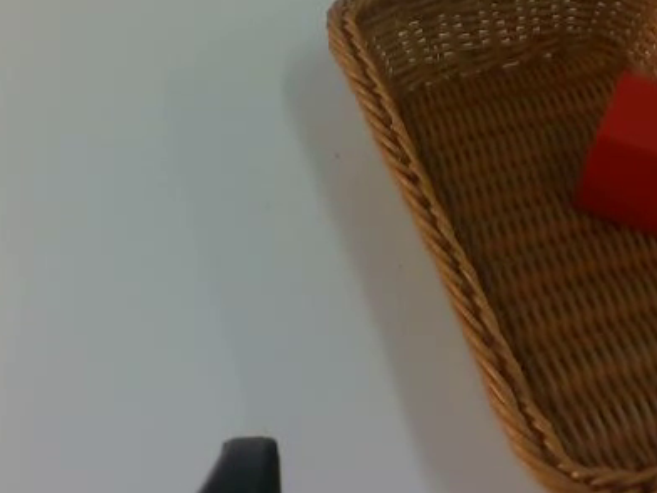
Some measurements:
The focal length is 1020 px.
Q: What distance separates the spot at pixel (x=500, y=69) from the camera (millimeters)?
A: 566 millimeters.
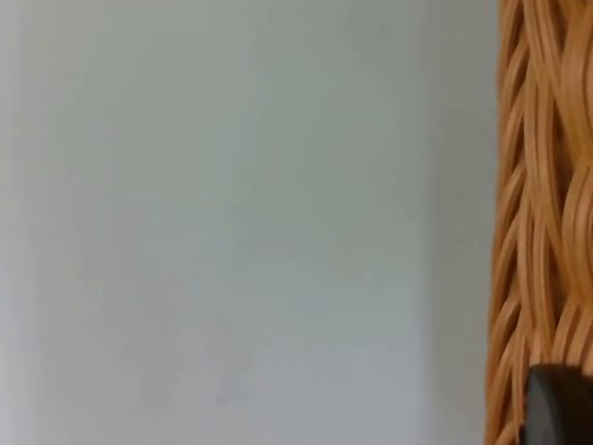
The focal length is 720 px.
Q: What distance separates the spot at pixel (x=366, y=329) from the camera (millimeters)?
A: 280 millimeters.
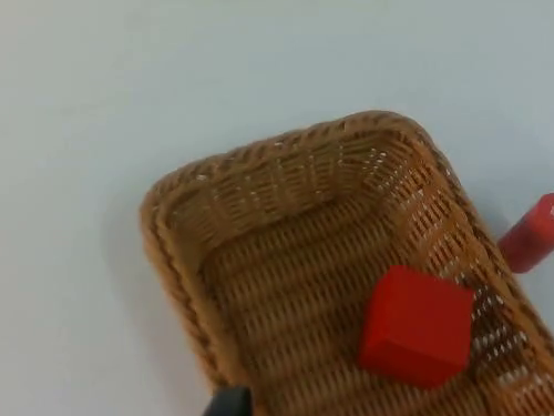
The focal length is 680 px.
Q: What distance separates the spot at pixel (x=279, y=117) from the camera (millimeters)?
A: 512 millimeters.
